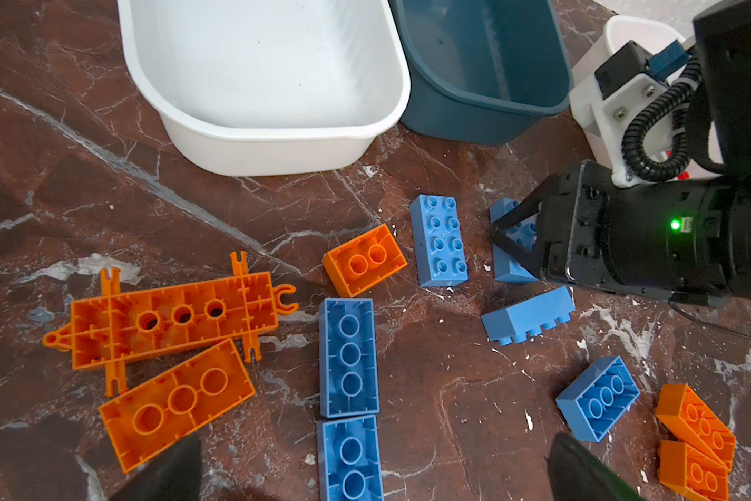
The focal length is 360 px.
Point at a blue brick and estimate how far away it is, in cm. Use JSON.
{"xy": [598, 397], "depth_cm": 27.0}
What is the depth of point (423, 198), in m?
0.274
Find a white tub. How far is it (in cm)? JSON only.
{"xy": [261, 44], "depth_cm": 28.2}
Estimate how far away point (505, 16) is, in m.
0.374
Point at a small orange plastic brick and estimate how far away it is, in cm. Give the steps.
Pixel: (360, 263)
Opposite edges: (332, 279), (396, 244)
Span in the image = √((396 − 332)² + (279 − 244)²) = 73 px
Physical span ≈ 5.1 cm
Depth = focal length × physical span / span in the image = 360 × 5.1 / 73 = 25.2 cm
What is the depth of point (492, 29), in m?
0.385
